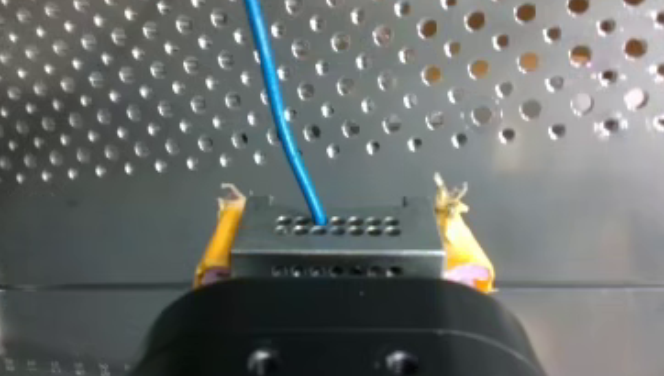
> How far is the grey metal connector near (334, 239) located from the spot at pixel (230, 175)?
Roughly 188mm.
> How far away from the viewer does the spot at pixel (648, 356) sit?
Roughly 239mm.
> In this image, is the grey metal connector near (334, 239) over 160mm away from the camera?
Nope.
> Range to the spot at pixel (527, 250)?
Roughly 246mm.
